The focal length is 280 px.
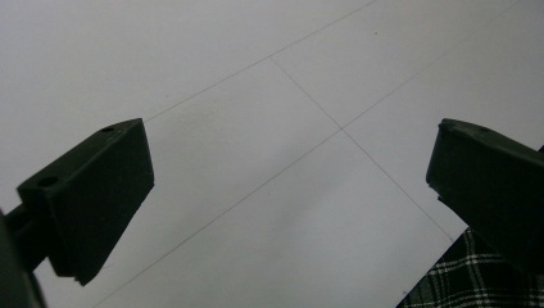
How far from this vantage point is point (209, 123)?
0.689 ft

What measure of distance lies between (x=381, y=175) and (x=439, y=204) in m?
0.044

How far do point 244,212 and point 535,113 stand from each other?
26.0cm

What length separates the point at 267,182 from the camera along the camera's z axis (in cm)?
19.2

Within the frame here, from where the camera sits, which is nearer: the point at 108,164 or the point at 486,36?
the point at 108,164

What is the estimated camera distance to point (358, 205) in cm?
18.9

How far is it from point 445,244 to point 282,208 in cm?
10.9

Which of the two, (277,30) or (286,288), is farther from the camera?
(277,30)

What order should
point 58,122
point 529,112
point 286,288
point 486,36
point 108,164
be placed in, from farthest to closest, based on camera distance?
point 486,36 > point 529,112 > point 58,122 > point 286,288 > point 108,164

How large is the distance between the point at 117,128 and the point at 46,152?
0.157 m

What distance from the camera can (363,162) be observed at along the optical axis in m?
0.204

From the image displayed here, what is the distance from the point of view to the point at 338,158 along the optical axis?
0.204 metres

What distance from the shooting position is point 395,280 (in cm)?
16.8

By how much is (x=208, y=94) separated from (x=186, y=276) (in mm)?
134

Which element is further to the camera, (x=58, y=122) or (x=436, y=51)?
(x=436, y=51)

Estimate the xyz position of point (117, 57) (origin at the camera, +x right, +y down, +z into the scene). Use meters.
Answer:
(-0.130, -0.082, 0.234)

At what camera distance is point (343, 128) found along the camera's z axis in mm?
216

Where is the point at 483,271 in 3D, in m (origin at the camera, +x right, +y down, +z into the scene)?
(0.169, 0.094, 0.219)

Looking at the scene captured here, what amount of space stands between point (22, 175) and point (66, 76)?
3.38 inches

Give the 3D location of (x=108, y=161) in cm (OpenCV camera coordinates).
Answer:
(-4.0, 0.2, 6.8)

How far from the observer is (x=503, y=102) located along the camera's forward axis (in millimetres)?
240

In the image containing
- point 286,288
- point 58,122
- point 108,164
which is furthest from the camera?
point 58,122

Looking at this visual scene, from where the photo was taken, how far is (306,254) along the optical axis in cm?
17.2
